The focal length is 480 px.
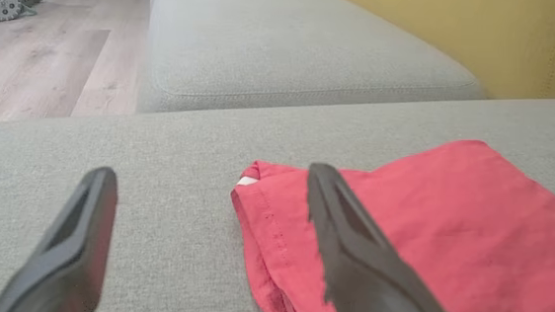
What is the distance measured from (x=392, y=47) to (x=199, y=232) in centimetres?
65.6

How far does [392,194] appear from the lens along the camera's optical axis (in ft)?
1.096

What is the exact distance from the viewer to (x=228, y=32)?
91.0 cm

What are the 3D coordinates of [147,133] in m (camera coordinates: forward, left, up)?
(0.489, 0.135, 0.023)

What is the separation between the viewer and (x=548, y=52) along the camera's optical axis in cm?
77.8

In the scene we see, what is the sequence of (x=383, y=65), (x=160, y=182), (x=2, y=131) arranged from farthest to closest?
(x=383, y=65) → (x=2, y=131) → (x=160, y=182)

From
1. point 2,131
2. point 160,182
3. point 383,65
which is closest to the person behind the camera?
point 160,182

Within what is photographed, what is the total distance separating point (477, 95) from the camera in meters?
0.835

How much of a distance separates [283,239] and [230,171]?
124 millimetres

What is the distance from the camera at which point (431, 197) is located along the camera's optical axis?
12.80 inches

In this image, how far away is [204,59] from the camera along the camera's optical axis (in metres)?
0.789

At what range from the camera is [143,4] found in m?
2.967

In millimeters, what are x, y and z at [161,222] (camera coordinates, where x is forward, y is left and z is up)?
(349, 85, -49)

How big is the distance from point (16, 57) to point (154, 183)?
6.074 ft

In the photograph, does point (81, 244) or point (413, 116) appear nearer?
point (81, 244)

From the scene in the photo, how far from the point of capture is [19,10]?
2513 mm

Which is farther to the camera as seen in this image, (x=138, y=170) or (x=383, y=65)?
(x=383, y=65)

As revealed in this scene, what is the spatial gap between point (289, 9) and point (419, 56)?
1.244ft

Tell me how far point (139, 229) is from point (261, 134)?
0.188 m

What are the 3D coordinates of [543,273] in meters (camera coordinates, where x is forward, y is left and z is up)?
(0.291, -0.147, -0.066)

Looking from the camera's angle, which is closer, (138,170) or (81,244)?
(81,244)

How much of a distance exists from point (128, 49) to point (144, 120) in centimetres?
168.8

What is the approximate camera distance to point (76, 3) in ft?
9.759
